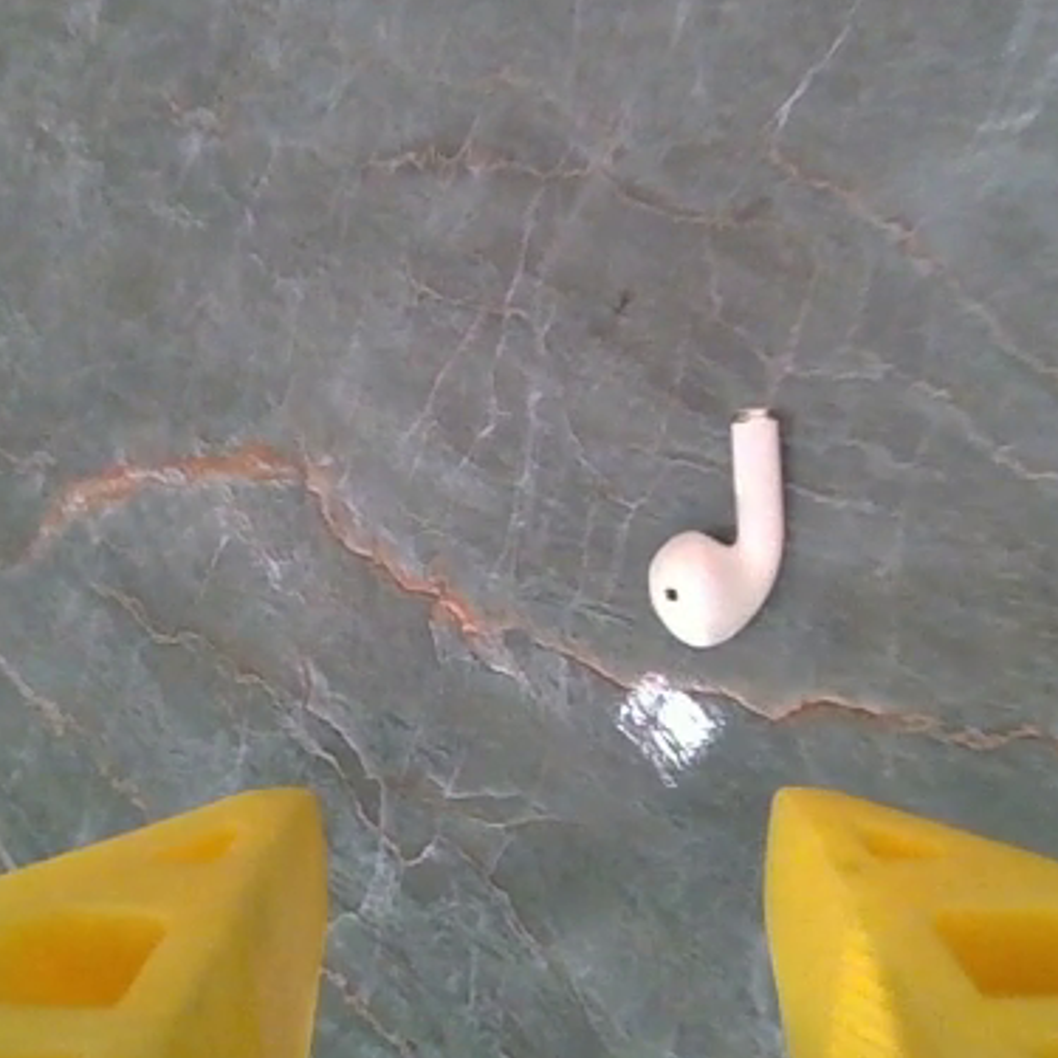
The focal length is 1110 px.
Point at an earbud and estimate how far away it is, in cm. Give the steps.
Position in the image: (726, 551)
Edges: (676, 635), (780, 461)
Size in pixels = sqrt((780 - 676)^2 + (635 - 461)^2) = 203 px
Actual size: about 2.8 cm
Depth = focal length * actual size / size in pixels = 1110 * 2.8 / 203 = 15.3 cm
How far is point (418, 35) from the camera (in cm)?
18.6
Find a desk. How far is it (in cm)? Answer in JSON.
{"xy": [478, 97], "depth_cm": 18.0}
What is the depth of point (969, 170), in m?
0.142
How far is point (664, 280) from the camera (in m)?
0.163
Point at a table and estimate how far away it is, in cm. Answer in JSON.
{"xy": [196, 181], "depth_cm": 21.2}
